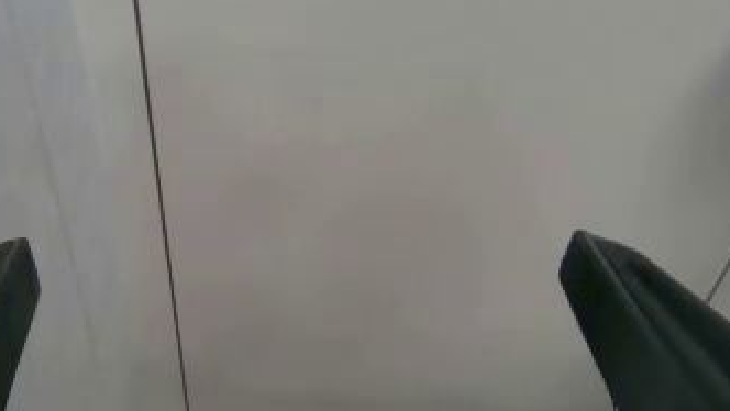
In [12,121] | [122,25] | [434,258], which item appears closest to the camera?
[12,121]

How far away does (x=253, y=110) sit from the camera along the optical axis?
1.338ft

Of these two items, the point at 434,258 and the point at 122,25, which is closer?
the point at 122,25

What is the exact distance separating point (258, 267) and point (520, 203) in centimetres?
17.5

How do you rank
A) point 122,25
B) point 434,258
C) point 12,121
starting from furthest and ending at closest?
point 434,258, point 122,25, point 12,121

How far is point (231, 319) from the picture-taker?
1.704ft

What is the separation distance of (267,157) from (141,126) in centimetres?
7.5

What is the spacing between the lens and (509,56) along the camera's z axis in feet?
1.35

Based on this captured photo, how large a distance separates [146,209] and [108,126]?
63 mm

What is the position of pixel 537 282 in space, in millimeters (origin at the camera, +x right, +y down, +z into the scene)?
(121, 56, 534)

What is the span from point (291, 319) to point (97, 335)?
0.532ft

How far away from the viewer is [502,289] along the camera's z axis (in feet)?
1.75

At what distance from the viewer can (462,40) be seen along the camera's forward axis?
40.2 centimetres

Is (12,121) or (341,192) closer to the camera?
(12,121)

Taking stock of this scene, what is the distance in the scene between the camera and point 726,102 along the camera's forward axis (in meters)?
0.46

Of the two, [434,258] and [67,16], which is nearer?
[67,16]

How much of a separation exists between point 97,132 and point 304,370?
0.26 meters

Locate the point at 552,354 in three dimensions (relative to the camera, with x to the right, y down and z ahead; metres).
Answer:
(0.148, 0.120, 0.591)

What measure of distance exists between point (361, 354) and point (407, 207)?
15.0cm

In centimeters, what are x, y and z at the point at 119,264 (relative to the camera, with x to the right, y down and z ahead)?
(-16.3, 3.9, 46.0)

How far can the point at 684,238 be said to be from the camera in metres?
0.52

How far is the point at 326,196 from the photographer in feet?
1.50

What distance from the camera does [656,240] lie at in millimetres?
523
